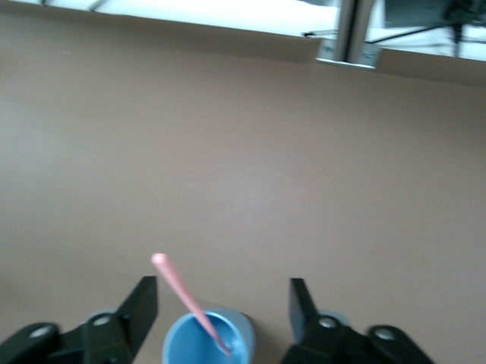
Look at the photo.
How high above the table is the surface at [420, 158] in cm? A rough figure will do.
0 centimetres

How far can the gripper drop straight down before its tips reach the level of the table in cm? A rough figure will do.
22 centimetres

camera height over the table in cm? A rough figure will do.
39 centimetres

